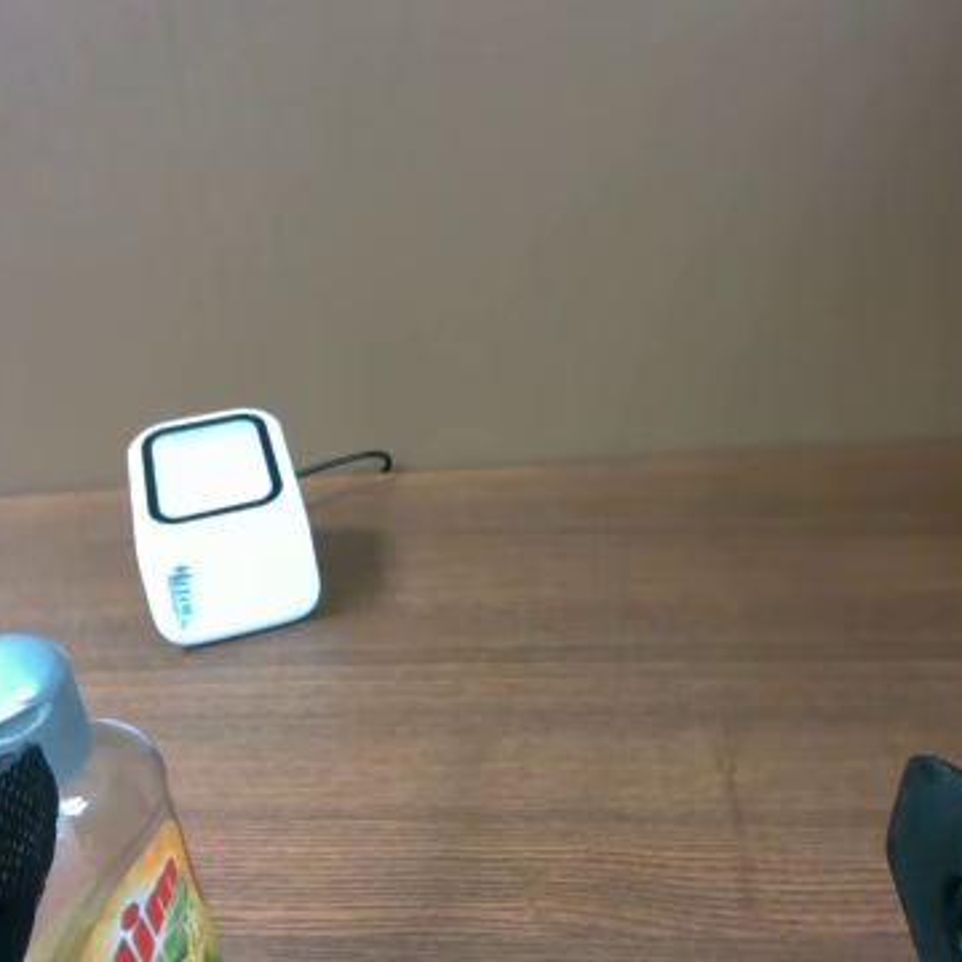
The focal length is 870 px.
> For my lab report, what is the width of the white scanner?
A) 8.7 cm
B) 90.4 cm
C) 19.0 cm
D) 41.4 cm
A)
